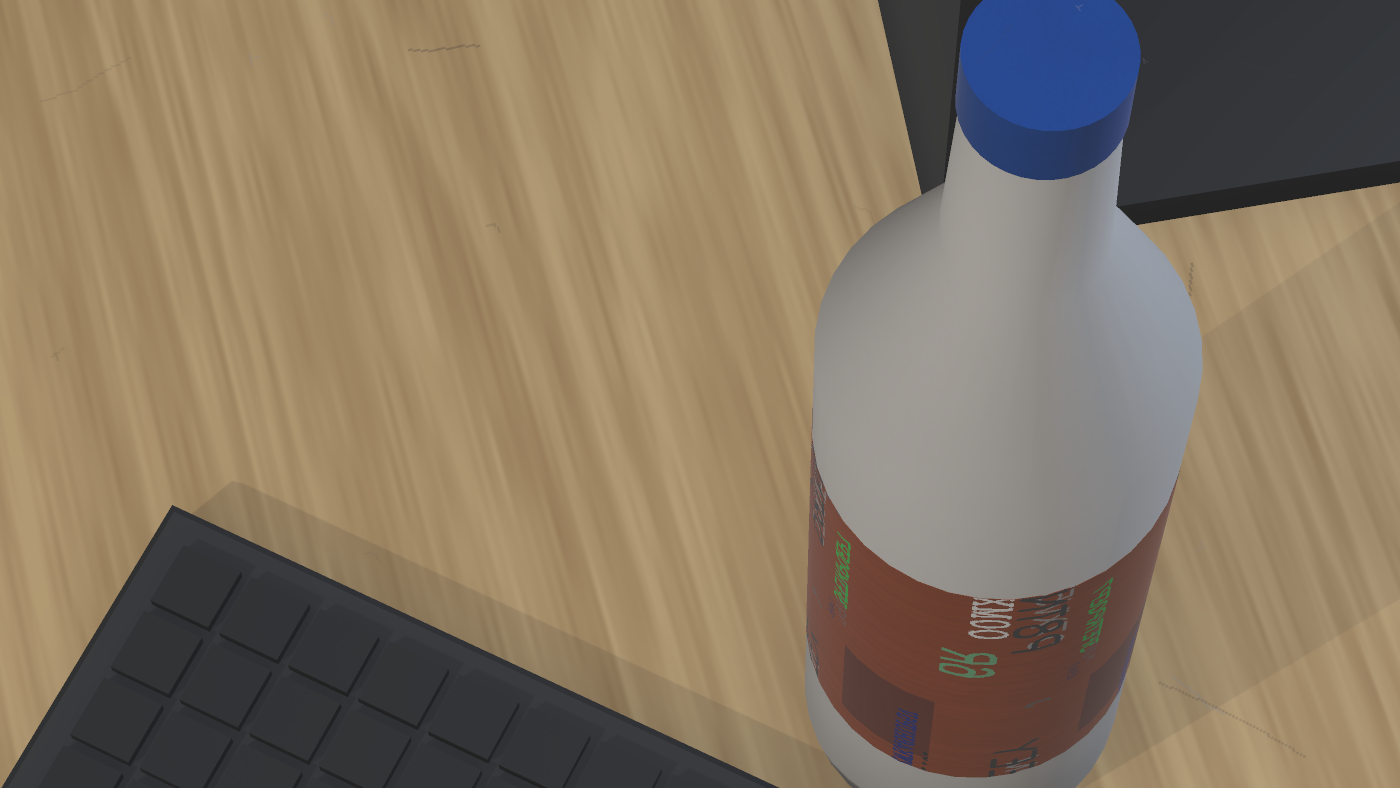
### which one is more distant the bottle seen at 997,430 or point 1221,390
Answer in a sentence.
The more distant is point 1221,390.

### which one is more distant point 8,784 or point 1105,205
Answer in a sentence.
The more distant is point 8,784.

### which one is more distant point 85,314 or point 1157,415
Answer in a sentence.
The more distant is point 85,314.

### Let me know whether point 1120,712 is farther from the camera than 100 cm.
no

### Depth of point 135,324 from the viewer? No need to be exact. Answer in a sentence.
The camera is 91 cm from point 135,324.

